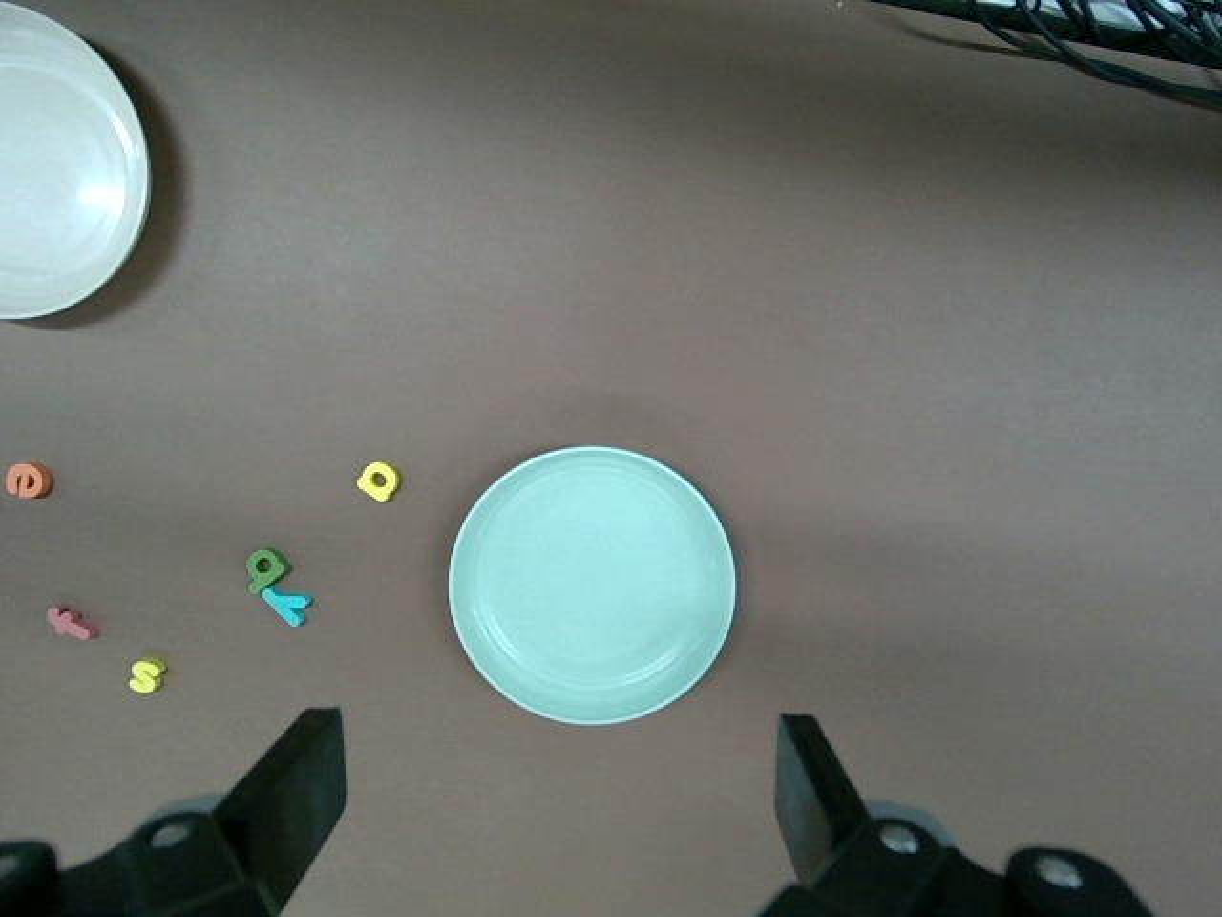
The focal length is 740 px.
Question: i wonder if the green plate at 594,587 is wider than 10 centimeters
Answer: Yes.

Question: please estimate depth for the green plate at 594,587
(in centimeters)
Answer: I'd say 53.5 centimeters.

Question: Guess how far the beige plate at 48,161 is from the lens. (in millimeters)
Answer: 499 millimeters from the camera.

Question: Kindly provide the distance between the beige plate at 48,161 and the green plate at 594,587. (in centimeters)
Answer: 47.6 centimeters or so.

